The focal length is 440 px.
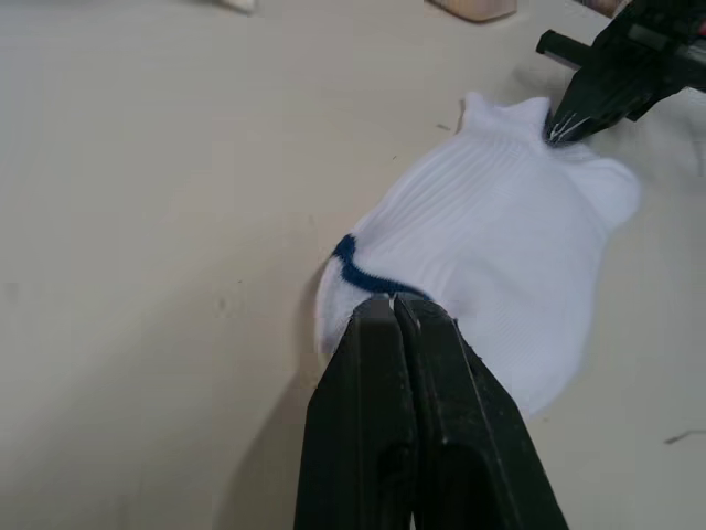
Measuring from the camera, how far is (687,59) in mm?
229

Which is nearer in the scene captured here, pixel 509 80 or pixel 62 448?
pixel 62 448

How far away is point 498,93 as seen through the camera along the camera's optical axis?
26.1cm

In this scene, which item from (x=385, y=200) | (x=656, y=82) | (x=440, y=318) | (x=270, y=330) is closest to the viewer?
(x=440, y=318)

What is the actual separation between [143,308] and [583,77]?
0.804ft

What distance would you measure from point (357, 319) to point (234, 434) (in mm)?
39

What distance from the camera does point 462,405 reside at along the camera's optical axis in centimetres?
6.1

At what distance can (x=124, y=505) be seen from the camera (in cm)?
8.0

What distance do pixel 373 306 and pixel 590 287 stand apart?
10.6 centimetres

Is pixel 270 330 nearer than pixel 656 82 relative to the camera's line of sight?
Yes

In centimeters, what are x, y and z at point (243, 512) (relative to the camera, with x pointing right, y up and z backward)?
(-2.1, -4.8, -8.5)

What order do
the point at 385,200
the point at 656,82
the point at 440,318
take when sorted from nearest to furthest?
the point at 440,318
the point at 385,200
the point at 656,82

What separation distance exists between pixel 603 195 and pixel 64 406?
0.220 metres

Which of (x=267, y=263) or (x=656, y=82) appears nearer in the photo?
(x=267, y=263)

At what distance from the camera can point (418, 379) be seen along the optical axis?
66mm

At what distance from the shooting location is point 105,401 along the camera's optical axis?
0.297 feet

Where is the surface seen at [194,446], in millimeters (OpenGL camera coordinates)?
(-33, -37, -89)

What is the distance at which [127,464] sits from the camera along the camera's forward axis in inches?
3.32

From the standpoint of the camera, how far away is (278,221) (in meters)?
0.136

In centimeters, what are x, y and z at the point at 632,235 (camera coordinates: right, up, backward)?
(12.6, 1.3, -19.5)

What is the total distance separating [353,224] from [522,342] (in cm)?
6.3

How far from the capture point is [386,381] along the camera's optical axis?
0.212 feet

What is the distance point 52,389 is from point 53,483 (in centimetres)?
1.9
